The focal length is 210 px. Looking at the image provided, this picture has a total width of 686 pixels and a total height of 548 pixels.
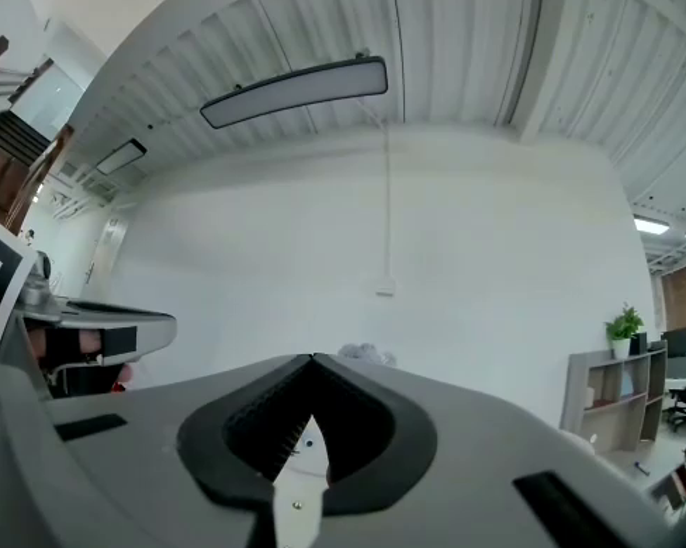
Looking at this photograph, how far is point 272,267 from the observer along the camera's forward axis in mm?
1270

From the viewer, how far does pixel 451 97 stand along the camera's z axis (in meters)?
1.130

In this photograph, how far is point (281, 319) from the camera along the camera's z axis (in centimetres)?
116.4

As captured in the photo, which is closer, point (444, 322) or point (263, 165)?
point (444, 322)

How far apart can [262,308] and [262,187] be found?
0.941 m

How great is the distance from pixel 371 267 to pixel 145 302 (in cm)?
193.7

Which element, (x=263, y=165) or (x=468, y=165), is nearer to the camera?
(x=468, y=165)

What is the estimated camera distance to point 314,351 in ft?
3.553

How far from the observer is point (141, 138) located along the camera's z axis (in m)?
1.426

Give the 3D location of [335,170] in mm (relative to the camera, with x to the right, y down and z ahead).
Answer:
(-42, -729, 1392)

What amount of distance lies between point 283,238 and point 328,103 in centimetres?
108.4

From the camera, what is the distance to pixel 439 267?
108.5 centimetres

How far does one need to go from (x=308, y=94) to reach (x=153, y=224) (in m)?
2.066

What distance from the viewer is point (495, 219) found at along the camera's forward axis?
1086mm

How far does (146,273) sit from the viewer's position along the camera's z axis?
1.514 metres

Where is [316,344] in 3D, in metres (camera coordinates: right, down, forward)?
(-0.130, 0.374, 1.090)

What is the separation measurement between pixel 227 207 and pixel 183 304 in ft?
2.776

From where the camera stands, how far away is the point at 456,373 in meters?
0.931

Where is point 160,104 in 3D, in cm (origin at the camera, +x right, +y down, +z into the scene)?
(-159.1, -149.1, 110.7)

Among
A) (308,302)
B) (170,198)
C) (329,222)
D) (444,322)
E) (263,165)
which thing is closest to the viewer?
(444,322)

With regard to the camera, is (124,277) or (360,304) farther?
(124,277)

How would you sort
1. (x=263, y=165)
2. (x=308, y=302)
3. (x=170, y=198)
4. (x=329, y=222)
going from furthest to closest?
(x=170, y=198) > (x=263, y=165) > (x=329, y=222) > (x=308, y=302)

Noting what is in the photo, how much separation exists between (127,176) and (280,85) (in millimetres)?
2950
